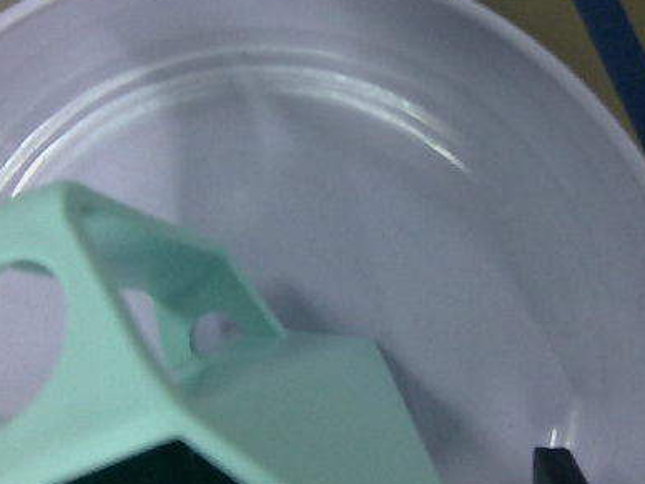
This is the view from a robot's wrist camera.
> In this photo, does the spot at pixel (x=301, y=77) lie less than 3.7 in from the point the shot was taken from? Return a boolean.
False
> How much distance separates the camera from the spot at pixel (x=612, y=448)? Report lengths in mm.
176 mm
